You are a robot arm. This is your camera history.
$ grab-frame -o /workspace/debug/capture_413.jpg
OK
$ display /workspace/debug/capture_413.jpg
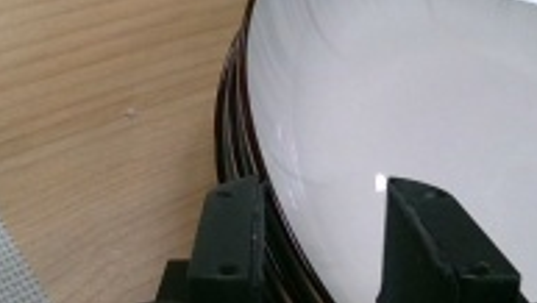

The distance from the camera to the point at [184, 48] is 18.9 centimetres.
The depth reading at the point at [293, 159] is 15.2 centimetres.
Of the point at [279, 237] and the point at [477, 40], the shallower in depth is the point at [279, 237].
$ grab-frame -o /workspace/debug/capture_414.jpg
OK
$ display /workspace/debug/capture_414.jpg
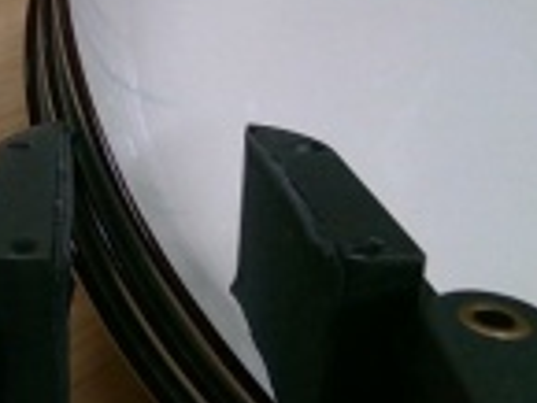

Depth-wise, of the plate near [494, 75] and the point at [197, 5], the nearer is the point at [197, 5].
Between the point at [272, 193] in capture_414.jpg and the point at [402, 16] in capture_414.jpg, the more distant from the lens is the point at [402, 16] in capture_414.jpg.
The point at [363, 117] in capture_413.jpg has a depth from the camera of 17.4 centimetres.
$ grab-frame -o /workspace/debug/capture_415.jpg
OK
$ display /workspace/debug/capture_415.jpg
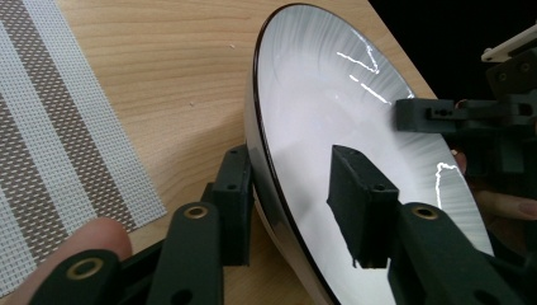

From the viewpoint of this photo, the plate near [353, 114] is 20.2 centimetres away.
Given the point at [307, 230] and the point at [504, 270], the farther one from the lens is the point at [307, 230].
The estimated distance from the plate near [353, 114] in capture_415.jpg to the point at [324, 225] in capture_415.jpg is 9.7 centimetres.
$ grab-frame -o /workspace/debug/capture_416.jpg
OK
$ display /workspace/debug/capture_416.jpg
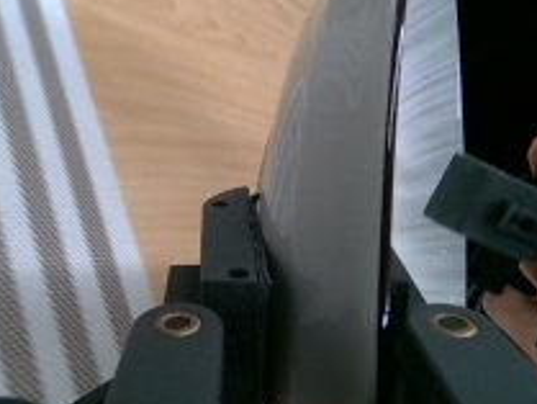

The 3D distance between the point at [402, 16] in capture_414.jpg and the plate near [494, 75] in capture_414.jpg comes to 2.6 centimetres.
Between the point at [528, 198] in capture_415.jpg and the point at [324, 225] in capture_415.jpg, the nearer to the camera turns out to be the point at [324, 225] in capture_415.jpg.
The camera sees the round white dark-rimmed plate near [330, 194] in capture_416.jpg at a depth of 7.9 centimetres.
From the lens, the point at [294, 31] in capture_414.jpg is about 18.0 centimetres away.
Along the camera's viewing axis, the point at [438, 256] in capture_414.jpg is 17.6 centimetres out.
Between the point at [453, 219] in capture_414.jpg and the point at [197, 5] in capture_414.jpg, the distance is 7.0 centimetres.
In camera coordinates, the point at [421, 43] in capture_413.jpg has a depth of 19.5 centimetres.
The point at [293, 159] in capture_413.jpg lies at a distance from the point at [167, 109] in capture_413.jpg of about 4.3 centimetres.
